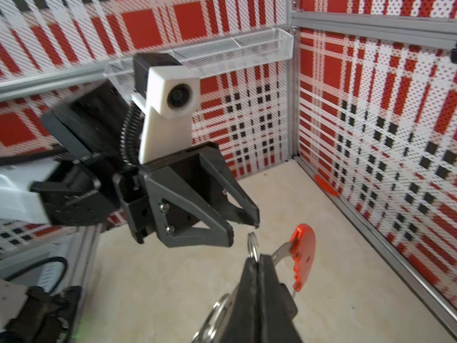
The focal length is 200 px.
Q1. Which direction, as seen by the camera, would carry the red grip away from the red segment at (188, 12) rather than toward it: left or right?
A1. right

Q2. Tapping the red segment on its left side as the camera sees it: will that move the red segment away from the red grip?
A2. no

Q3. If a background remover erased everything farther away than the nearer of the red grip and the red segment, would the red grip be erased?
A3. no

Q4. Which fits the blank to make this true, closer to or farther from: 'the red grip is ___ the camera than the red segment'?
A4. closer to

